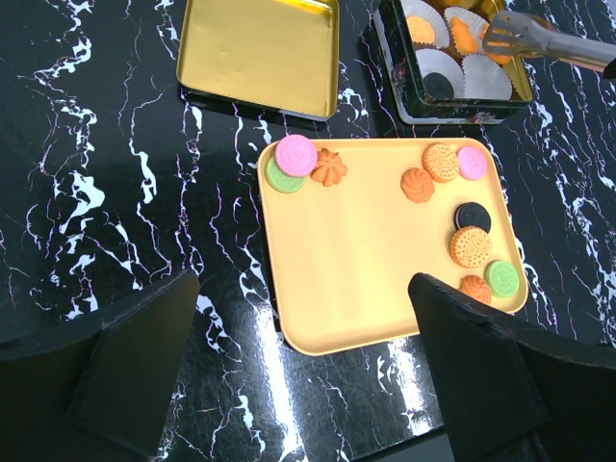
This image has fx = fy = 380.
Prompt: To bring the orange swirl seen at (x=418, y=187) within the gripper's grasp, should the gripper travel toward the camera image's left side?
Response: no

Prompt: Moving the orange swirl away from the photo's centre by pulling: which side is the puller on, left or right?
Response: right

